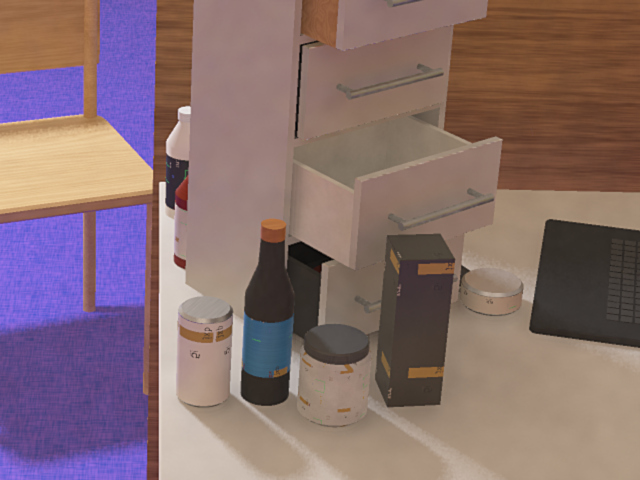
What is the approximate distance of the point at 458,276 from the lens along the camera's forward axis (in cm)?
239.8

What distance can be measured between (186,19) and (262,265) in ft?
2.607

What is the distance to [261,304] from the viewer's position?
2.102 meters

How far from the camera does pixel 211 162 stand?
2325 mm

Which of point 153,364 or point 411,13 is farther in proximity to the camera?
point 153,364

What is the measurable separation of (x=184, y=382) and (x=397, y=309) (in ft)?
0.891

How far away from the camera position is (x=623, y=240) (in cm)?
262.7

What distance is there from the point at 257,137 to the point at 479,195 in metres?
0.291

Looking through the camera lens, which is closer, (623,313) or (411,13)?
(411,13)

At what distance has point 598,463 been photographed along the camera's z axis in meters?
2.088

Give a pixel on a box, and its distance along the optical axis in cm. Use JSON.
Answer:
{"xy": [414, 319], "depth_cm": 212.6}

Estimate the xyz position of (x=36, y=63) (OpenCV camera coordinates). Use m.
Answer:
(-0.580, -0.361, 3.630)

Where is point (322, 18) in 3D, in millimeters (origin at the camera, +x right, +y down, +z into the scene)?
(3, -264, 2112)

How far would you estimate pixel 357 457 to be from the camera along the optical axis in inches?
81.41

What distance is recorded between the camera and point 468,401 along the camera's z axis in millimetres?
2199

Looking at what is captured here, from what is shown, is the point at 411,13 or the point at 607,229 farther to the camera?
the point at 607,229

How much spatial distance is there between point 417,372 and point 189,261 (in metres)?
0.417

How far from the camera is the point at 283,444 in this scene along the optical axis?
2.084 metres
